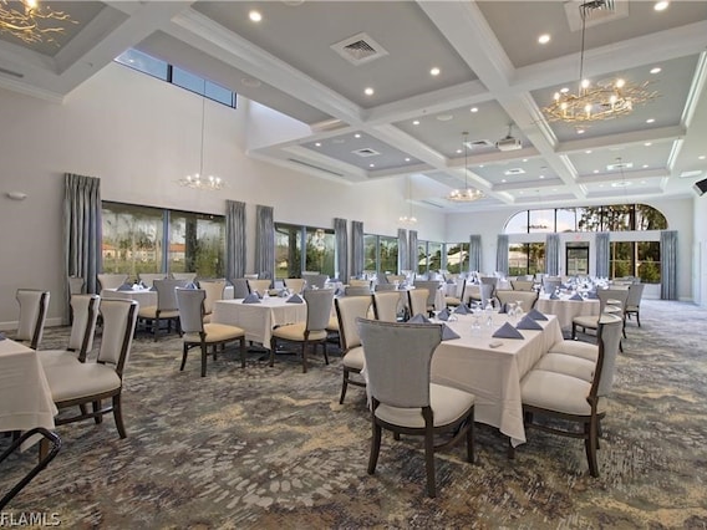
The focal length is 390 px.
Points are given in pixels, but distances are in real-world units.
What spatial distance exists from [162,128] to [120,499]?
859 centimetres

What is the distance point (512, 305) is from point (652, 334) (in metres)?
5.01

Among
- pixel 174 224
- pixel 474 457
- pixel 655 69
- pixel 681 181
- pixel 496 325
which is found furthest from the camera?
pixel 681 181

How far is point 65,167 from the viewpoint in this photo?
759 cm

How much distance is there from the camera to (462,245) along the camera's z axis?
19740 mm

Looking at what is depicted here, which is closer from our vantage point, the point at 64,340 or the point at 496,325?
the point at 496,325

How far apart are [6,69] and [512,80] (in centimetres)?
803

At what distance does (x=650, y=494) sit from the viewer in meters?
2.13

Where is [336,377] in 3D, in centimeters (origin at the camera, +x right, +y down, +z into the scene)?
(-18, 126, 431)

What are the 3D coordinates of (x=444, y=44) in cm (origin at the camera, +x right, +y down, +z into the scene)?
(126, -303, 524)

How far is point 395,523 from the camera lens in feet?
6.29

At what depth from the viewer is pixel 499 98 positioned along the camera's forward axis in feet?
20.8

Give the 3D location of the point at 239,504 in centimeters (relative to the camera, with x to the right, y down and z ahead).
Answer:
(-61, 129, 211)

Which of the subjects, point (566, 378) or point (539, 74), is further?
point (539, 74)

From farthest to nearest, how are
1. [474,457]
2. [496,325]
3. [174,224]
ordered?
[174,224] → [496,325] → [474,457]

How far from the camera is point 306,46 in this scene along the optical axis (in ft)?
17.8

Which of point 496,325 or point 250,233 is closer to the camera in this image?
point 496,325

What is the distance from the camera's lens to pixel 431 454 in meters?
2.12

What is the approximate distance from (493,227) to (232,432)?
17.8 meters

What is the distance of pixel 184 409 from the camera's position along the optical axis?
3.41m

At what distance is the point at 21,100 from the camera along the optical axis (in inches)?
278

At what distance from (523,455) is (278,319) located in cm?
337

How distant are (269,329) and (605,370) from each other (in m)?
3.71
